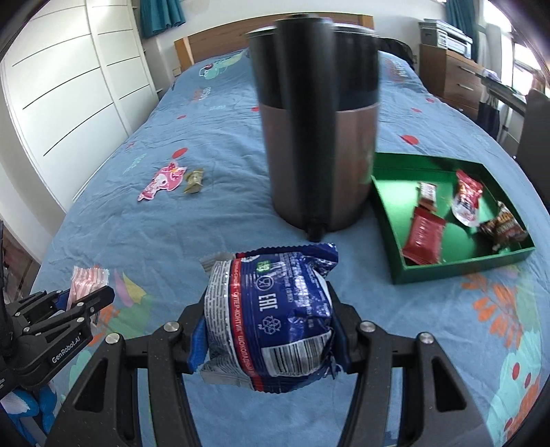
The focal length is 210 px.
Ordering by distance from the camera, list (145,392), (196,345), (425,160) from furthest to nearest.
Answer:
(425,160) > (145,392) > (196,345)

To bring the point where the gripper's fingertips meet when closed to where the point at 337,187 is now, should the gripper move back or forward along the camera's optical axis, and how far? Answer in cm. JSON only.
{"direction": "forward", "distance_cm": 8.2}

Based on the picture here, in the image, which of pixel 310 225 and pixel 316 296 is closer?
pixel 316 296

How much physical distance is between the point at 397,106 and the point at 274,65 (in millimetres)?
650

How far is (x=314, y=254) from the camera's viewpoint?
113mm

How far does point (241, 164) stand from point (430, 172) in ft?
1.172

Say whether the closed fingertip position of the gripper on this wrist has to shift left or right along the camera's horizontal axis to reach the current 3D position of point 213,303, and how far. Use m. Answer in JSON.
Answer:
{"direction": "left", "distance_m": 0.026}

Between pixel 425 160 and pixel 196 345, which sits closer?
pixel 196 345

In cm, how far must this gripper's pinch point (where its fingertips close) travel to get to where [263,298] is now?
4.3

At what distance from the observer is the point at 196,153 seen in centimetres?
43.8

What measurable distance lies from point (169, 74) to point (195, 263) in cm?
198.4

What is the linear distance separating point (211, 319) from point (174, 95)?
138.8 cm

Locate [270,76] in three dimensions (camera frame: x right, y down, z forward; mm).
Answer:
(1, -131, 146)

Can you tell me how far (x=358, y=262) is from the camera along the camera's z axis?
21.8cm

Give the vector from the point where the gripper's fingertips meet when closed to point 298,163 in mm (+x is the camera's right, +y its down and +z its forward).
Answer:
(28, -101, 68)

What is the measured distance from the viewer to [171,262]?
26.2cm

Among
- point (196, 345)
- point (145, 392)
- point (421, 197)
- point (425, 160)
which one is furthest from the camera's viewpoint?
point (425, 160)

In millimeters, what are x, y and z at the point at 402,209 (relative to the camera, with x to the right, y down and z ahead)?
(190, -29, 257)

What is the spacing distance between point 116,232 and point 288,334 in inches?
15.31

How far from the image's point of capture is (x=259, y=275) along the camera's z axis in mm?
97

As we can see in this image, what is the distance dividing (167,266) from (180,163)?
26.6cm

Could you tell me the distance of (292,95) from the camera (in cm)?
14.4

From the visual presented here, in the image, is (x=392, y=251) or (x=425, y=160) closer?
(x=392, y=251)

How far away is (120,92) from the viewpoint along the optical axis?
951mm

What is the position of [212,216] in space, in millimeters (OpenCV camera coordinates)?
(-82, -19, 301)

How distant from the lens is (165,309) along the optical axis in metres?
0.218

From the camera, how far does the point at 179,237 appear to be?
0.287m
